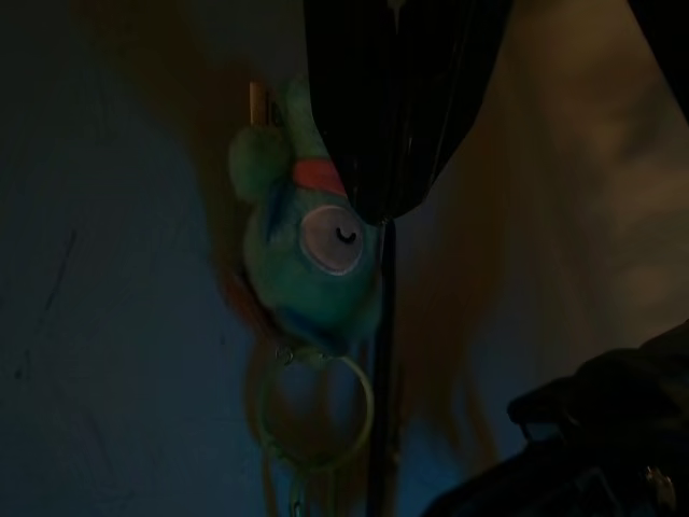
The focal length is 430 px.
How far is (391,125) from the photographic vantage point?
79 millimetres

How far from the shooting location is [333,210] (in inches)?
4.75

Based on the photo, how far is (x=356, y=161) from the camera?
88 mm

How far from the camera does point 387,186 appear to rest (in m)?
0.09

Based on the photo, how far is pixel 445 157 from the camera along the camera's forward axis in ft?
0.28

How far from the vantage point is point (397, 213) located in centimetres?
9.7

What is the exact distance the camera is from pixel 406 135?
8.0 cm

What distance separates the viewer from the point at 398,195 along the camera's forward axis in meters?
0.09

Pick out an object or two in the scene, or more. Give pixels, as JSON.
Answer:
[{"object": "plush", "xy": [311, 248]}]
